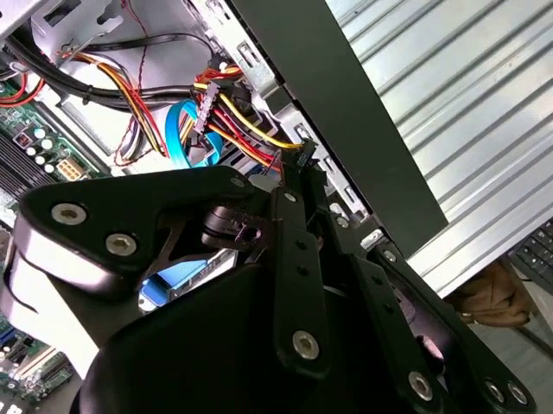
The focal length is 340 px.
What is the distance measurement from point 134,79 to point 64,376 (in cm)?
32.4

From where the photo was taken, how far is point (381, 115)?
0.591 feet

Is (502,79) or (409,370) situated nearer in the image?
(409,370)

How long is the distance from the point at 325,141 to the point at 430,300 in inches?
4.15

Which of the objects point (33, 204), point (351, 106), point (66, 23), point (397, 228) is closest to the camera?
point (33, 204)

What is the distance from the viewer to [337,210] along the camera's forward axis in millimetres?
209

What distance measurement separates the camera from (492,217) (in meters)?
0.443

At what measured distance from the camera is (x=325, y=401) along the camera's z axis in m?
0.062

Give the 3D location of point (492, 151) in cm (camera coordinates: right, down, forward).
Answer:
(26.2, -6.5, 40.9)

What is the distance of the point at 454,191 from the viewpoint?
0.420 meters

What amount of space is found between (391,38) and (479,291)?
2.113 feet

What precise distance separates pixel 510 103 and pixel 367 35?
7.75 inches

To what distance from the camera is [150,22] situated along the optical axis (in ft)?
0.946

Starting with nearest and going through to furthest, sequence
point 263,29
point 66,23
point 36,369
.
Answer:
point 263,29
point 66,23
point 36,369

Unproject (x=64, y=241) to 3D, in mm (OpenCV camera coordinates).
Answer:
(-40, 7, 64)

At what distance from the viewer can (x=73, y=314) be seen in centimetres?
6.3

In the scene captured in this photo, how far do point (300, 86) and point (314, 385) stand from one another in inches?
5.48

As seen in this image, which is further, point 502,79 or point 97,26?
point 502,79

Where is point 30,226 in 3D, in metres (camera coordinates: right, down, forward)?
(-0.046, 0.004, 0.064)

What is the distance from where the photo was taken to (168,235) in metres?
0.095

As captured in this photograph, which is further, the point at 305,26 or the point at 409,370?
the point at 305,26

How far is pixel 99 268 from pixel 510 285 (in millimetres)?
883

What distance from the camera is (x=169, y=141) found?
17.3cm
